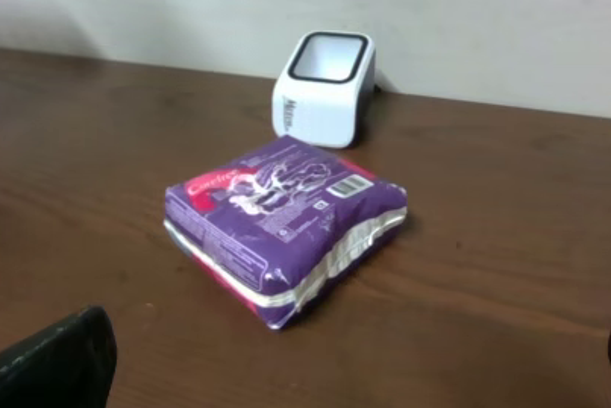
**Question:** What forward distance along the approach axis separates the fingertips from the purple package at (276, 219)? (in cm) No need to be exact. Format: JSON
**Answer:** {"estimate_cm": 19}

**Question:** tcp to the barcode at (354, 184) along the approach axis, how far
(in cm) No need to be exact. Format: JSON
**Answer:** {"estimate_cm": 23}

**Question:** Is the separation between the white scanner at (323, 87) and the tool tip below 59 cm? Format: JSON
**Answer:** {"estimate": true}

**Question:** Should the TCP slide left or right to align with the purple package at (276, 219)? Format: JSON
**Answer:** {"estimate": "left"}

